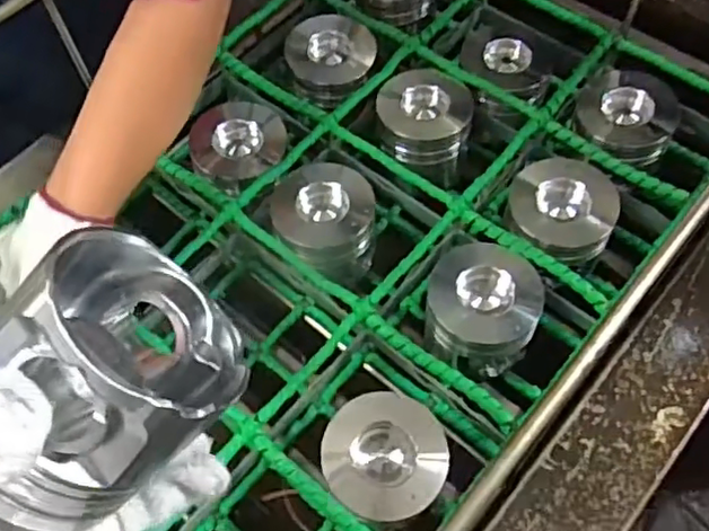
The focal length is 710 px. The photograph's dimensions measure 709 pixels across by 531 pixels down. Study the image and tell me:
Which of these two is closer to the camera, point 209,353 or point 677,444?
point 209,353

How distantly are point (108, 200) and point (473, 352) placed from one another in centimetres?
32.4

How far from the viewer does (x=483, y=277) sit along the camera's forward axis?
1.947 feet

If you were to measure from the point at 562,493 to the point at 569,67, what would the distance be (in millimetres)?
417

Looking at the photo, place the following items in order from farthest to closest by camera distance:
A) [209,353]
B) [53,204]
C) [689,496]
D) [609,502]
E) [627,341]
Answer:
1. [689,496]
2. [627,341]
3. [609,502]
4. [53,204]
5. [209,353]

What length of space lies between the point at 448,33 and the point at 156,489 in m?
0.621

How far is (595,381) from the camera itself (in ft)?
1.996

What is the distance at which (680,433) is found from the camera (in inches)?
23.12

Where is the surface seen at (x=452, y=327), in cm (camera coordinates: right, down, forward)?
(8.3, 5.3, 60.1)

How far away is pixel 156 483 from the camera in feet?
1.046

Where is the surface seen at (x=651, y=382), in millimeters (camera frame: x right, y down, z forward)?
(255, 101, 611)

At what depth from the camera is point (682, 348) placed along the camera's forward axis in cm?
62.4

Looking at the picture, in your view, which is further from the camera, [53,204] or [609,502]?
[609,502]

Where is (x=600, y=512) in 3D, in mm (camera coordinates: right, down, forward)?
(193, 195, 561)

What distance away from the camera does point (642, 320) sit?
2.096ft

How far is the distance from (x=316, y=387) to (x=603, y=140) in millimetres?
370

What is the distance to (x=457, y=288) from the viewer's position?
598mm

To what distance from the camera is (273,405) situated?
546mm

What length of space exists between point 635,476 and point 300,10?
1.921 feet

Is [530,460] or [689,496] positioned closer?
[530,460]

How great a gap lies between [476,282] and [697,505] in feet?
3.052

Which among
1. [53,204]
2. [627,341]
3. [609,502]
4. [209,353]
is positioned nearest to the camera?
[209,353]

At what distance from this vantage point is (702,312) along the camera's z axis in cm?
63.8
